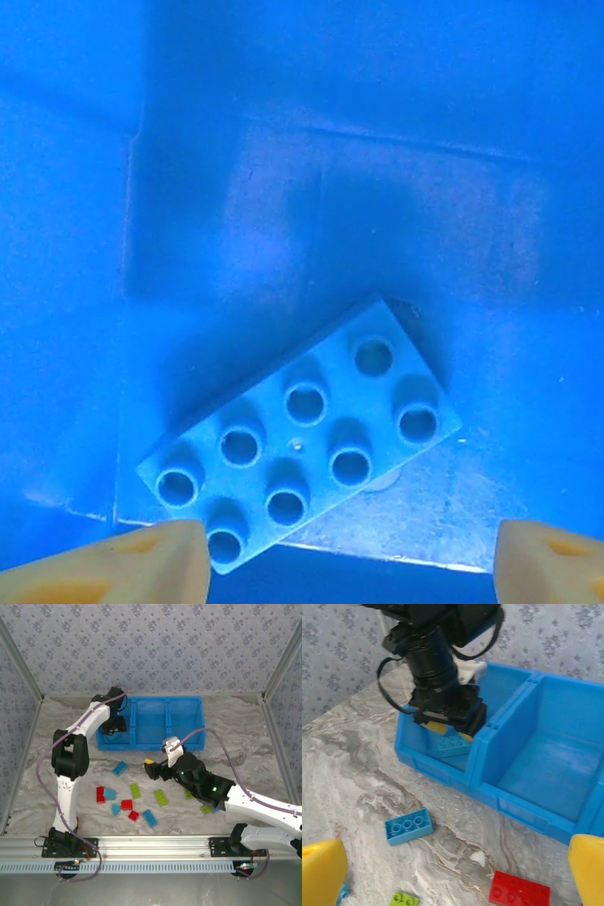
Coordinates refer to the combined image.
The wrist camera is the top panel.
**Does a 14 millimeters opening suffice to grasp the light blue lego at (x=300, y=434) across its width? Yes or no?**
No.

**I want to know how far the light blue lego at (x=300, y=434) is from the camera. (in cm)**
11.3

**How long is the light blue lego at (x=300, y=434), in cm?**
6.0

